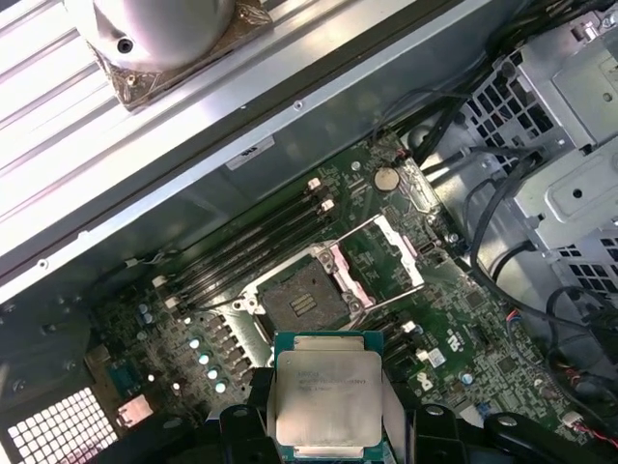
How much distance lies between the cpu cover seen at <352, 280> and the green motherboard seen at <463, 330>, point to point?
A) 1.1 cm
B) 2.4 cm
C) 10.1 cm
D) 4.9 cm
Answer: C
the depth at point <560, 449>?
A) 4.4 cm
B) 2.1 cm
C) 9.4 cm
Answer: C
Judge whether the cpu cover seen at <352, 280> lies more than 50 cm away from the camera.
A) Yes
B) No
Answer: B
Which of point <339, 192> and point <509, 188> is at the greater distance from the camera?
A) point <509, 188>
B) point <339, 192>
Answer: B
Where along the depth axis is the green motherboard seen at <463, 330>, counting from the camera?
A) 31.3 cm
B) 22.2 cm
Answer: A
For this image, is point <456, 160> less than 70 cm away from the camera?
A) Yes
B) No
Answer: A
